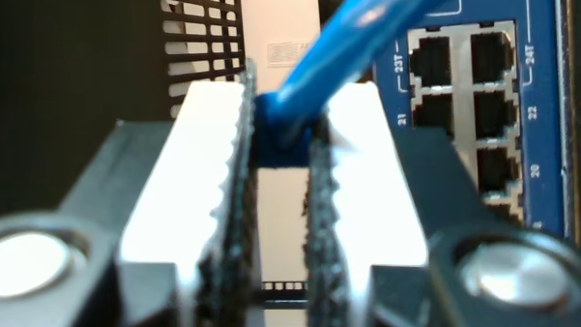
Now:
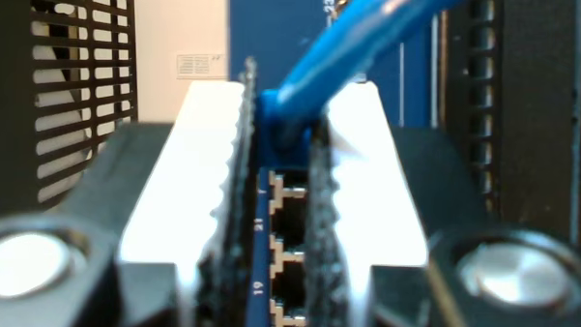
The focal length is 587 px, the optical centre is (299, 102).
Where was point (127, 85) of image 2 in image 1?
[237, 60]
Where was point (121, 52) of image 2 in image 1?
[230, 29]
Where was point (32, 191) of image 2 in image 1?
hidden
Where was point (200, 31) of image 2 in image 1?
[288, 19]
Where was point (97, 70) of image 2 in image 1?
[212, 44]
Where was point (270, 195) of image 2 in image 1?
[410, 95]
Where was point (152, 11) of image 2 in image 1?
[241, 3]
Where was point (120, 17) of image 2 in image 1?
out of view
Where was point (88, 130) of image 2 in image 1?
hidden
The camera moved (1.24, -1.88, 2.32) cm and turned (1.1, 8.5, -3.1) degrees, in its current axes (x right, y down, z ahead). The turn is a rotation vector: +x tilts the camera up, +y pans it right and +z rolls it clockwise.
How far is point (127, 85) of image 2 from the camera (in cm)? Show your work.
In image 1: (237, 60)
Lens distortion: small
Corrected for the turn = (237, 60) rotated by (-1.1, -8.5, 3.1) degrees = (149, 65)
Parallax in x = 149 − 127 = 22 px
Pixels from centre = 149 − 299 = -150 px
Depth = (focal length × move right − pixels from centre × move ahead) ÷ parallax = (587 × 1.24 − (-150) × 2.32) ÷ 22 = (727.88 − (-348)) ÷ 22 = 1075.88 ÷ 22 = 48.9 cm
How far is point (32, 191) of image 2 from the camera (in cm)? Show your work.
In image 1: hidden, so can't triangulate
Depth ≈ 32.7 cm
